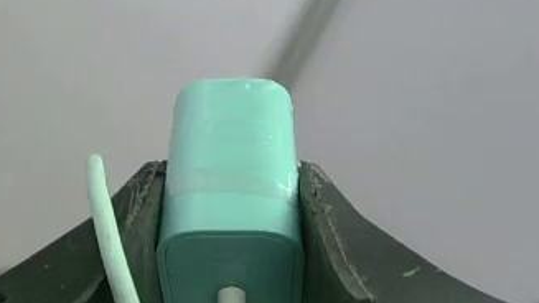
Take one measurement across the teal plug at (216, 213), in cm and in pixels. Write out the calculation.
True span ≈ 2.5 cm
Opposite edges: (164, 213), (297, 213)
Span in pixels = 297 − 164 = 133 px
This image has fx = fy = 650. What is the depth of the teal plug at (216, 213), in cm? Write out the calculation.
Depth = focal length × true span ÷ span in pixels = 650 × 2.5 ÷ 133 = 12.2 cm
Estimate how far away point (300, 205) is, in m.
0.127
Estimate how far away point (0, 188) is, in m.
0.815
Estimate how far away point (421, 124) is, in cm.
92.8
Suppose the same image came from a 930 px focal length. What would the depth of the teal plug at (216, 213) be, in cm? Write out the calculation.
Depth = focal length × true span ÷ span in pixels = 930 × 2.5 ÷ 133 = 17.5 cm
